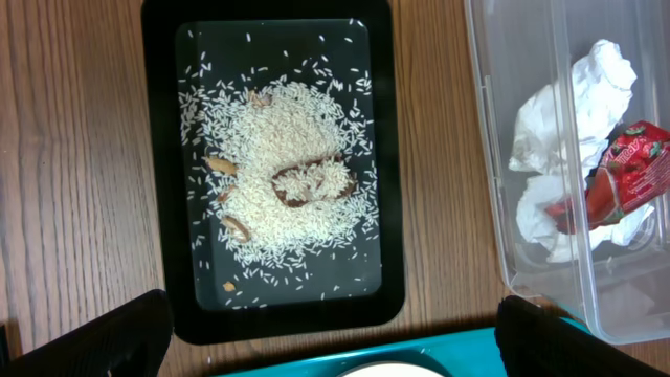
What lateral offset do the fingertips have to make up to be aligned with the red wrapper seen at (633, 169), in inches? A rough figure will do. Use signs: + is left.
-11
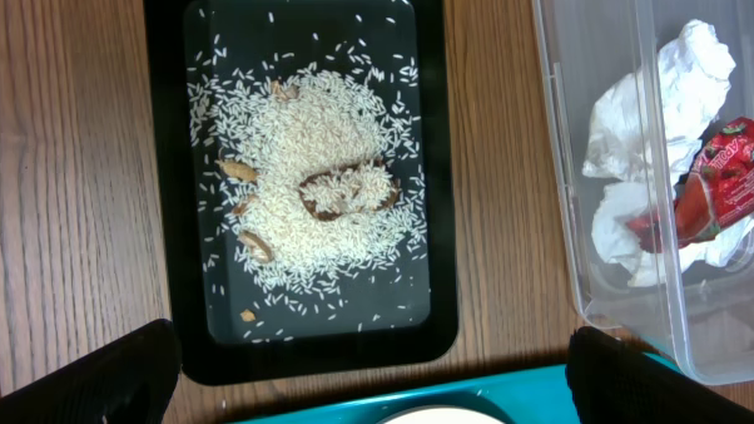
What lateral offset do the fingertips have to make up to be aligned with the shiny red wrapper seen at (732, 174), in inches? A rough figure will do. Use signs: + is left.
-11
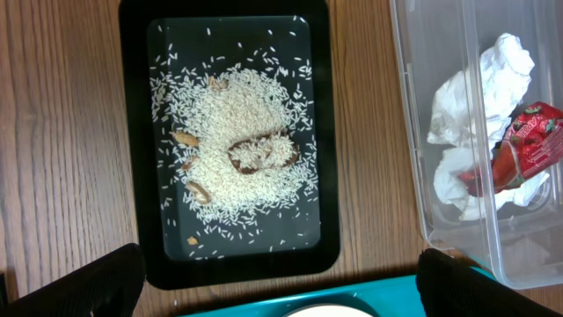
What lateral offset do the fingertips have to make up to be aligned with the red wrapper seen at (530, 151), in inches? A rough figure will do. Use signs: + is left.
-10
